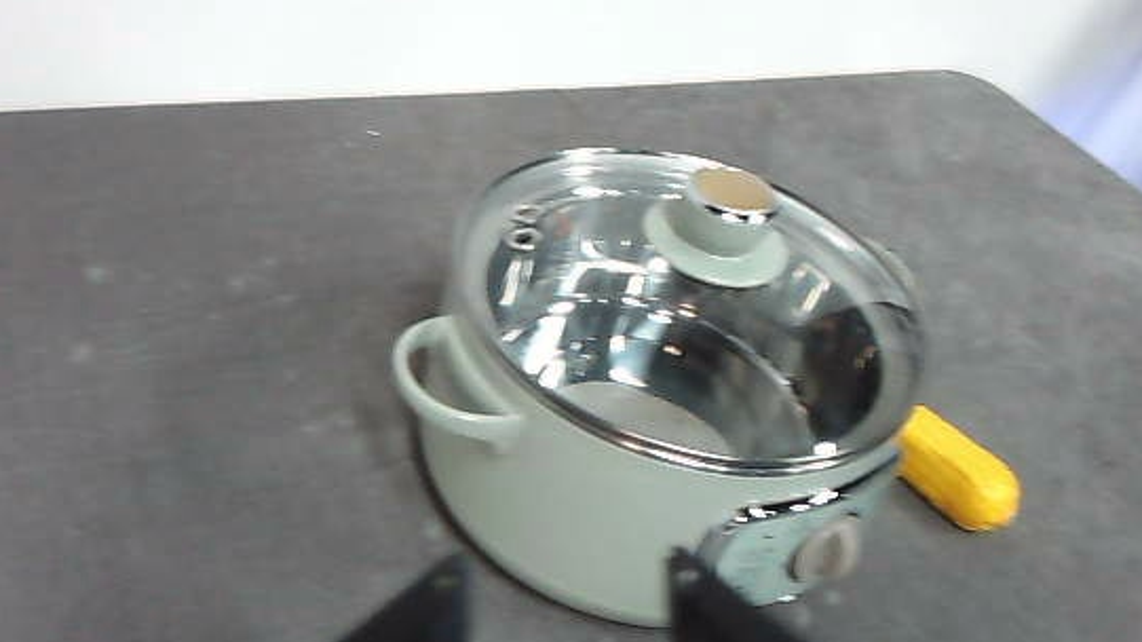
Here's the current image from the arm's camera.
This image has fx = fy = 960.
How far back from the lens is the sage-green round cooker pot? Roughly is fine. 41 cm
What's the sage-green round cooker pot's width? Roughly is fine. 22 cm
